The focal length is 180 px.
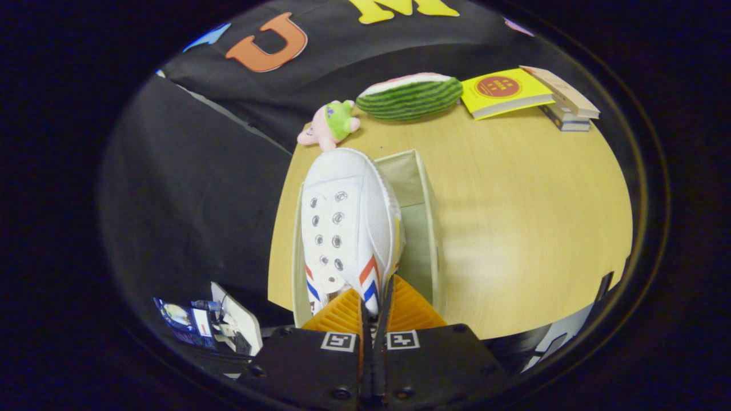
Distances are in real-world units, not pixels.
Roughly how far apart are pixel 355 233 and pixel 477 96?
52.3cm

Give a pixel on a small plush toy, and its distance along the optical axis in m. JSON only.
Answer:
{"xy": [332, 123], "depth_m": 0.474}

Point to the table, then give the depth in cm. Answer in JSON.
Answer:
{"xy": [514, 228], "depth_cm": 26.3}

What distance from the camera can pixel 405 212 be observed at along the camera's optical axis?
1.208 feet

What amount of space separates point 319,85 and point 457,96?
19.91 inches

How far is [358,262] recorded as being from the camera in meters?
0.12

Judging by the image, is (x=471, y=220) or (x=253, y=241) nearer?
(x=471, y=220)

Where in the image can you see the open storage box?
(420, 194)

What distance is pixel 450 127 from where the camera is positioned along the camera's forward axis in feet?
1.36

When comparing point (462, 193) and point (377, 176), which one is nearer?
point (377, 176)

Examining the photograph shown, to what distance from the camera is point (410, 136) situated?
0.46 meters

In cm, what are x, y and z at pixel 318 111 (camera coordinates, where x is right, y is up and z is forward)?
(-16.2, 34.1, 47.9)

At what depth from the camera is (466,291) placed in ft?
0.85

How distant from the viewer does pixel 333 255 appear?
0.13 m

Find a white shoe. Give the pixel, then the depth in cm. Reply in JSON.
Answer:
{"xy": [348, 222], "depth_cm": 12.4}

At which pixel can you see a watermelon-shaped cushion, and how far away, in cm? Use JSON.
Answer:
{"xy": [409, 96], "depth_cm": 35.5}

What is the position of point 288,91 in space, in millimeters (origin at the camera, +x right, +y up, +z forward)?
(-337, 543, 542)

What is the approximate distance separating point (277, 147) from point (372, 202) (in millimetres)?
979

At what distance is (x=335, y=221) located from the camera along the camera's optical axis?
0.425 ft

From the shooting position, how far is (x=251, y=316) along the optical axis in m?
0.45

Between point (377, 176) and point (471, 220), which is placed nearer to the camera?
point (377, 176)

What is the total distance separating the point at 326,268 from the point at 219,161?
0.86 m
